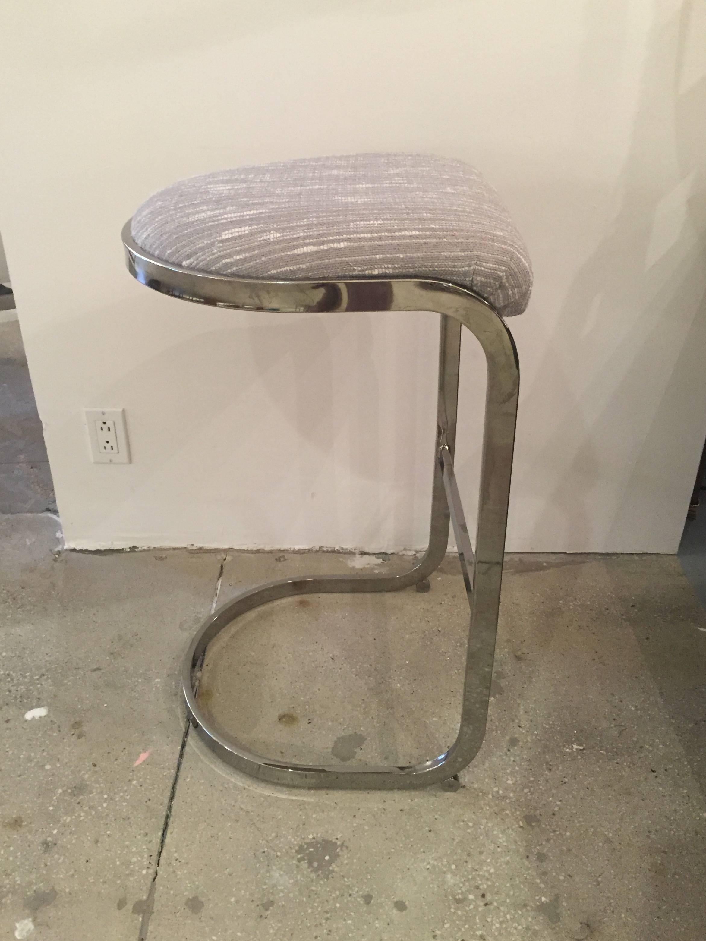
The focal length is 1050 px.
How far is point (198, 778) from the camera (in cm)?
170.7
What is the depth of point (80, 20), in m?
1.761
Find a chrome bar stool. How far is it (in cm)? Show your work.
Location: (362, 271)
Opposite edges: (329, 158), (428, 779)
Size in the image = sqrt((428 - 329)^2 + (779 - 158)^2) = 629 px
Physical size: about 78.9 cm
Depth = focal length * physical size / size in the image = 1050 * 78.9 / 629 = 131.7 cm
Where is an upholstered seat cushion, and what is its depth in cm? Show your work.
Location: (344, 224)
Opposite edges: (137, 213), (519, 235)
Size in the image = sqrt((519 - 137)^2 + (235 - 213)^2) = 383 px
Physical size: about 47.0 cm
Depth = focal length * physical size / size in the image = 1050 * 47.0 / 383 = 128.9 cm
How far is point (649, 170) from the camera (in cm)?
186.3
